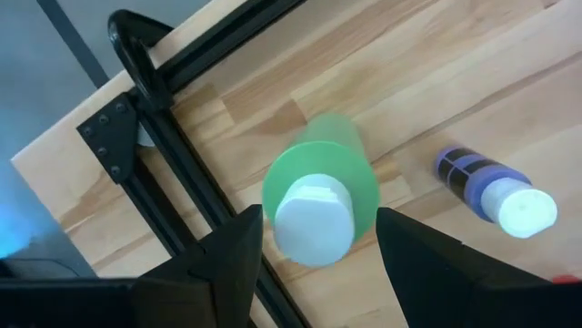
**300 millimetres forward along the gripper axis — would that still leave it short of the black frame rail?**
No

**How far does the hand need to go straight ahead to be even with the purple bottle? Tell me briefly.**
50 millimetres along the approach axis.

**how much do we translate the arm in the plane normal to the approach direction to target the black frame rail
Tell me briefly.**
Adjust 134 millimetres to the left and 21 millimetres up.

